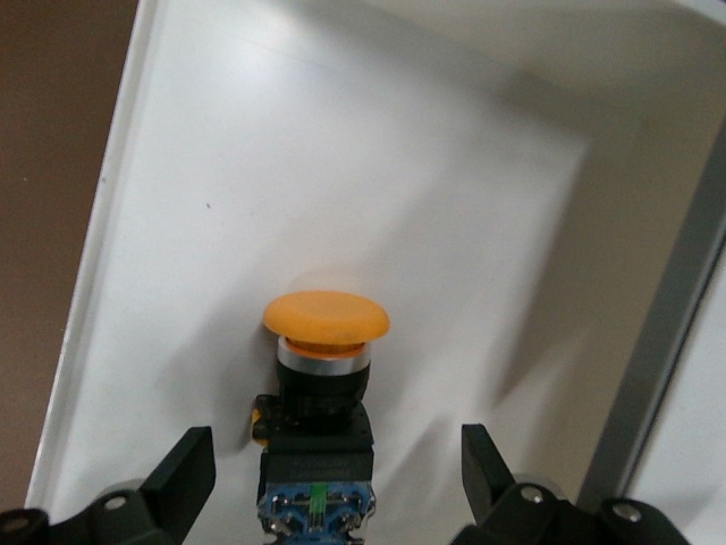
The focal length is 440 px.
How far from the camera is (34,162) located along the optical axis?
0.32 meters

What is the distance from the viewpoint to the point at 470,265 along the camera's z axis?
161mm

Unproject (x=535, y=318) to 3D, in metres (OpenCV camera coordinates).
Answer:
(0.066, 0.017, 0.169)

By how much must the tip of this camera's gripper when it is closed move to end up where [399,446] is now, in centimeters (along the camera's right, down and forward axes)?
(2.4, 0.7, 0.7)

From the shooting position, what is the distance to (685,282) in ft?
0.36

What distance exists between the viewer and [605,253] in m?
0.16

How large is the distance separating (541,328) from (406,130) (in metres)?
0.09

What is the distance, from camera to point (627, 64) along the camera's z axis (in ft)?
0.43

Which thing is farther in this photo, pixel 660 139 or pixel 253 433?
pixel 660 139

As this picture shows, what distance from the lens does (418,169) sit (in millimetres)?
151

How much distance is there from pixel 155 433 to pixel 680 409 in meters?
0.16

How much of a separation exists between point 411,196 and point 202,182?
2.71 inches

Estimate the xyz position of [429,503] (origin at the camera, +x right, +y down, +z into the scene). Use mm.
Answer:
(26, 94, 179)

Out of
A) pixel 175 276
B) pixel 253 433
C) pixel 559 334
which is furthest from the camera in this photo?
pixel 559 334

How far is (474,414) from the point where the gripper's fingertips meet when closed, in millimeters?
55

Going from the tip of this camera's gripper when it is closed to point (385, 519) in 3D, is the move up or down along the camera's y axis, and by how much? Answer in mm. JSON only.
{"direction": "down", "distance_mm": 40}

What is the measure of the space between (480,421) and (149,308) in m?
0.13

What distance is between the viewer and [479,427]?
0.14 meters

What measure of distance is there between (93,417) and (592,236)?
0.615 ft

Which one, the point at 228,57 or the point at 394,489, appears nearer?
the point at 228,57

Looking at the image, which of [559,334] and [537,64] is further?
[559,334]

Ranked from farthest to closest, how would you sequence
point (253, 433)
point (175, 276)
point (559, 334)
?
point (559, 334)
point (175, 276)
point (253, 433)

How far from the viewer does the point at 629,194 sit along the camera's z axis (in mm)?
153

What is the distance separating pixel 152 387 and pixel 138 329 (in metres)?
0.02

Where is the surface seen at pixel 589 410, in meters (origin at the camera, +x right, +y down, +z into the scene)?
(0.080, 0.049, 0.155)

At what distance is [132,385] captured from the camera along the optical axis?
149 mm

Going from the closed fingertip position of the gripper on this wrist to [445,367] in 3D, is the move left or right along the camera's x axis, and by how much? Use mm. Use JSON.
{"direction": "right", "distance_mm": 41}
